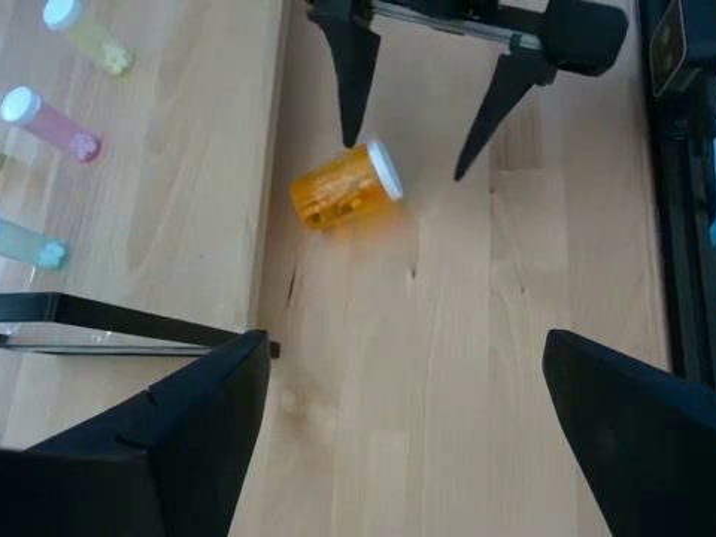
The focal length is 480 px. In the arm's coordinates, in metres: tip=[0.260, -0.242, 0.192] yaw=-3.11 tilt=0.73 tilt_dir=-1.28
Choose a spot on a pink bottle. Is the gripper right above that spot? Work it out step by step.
Pink bottle: at (29, 112)
Going straight down, the gripper lands at: (452, 415)
Error right in the picture ~ -0.263 m
Error up in the picture ~ 0.193 m
Picture right, in the arm's axes = (cos(yaw), sin(yaw)) = (cos(-3.11), sin(-3.11)) = (-1.000, -0.032)
Picture up, in the arm's axes = (-sin(yaw), cos(yaw)) = (0.032, -1.000)
Move = error right * picture right + error up * picture up = -0.263 * (-1.000, -0.032) + 0.193 * (0.032, -1.000) = (0.269, -0.185) m
Goal = tip + move = (0.260, -0.242) + (0.269, -0.185) = (0.529, -0.427) m
Distance to move = sqrt(0.269**2 + (-0.185)**2) = 0.326 m
Lined up (within 0.02 m)? 0.326 >= 0.02, so no
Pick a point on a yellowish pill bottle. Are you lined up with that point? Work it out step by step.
Yellowish pill bottle: at (352, 185)
Going straight down, the gripper lands at: (452, 415)
Error right in the picture ~ -0.053 m
Error up in the picture ~ 0.142 m
Picture right, in the arm's axes = (cos(yaw), sin(yaw)) = (cos(-3.11), sin(-3.11)) = (-1.000, -0.032)
Picture up, in the arm's axes = (-sin(yaw), cos(yaw)) = (0.032, -1.000)
Move = error right * picture right + error up * picture up = -0.053 * (-1.000, -0.032) + 0.142 * (0.032, -1.000) = (0.058, -0.140) m
Goal = tip + move = (0.260, -0.242) + (0.058, -0.140) = (0.318, -0.382) m
Distance to move = sqrt(0.058**2 + (-0.140)**2) = 0.152 m
Lined up (within 0.02 m)? 0.152 >= 0.02, so no
